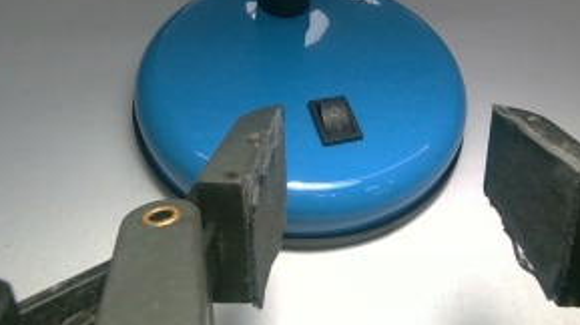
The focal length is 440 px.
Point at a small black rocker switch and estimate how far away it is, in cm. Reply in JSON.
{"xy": [334, 117], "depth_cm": 16.3}
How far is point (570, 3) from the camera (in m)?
0.285
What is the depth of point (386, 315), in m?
0.144
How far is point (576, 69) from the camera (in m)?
0.241
